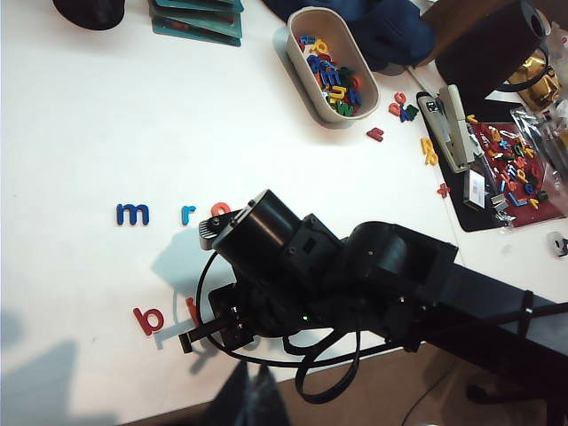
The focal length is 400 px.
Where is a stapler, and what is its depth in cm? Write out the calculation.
Pixel: (442, 113)
Edges: (438, 98), (467, 169)
Size in pixels = √((467 - 438)² + (169 - 98)²) = 77 px
Real size ≈ 14.5 cm
Depth = focal length × real size / size in pixels = 400 × 14.5 / 77 = 75.3 cm
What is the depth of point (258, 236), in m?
0.270
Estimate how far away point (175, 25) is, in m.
0.570
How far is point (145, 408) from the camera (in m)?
0.404
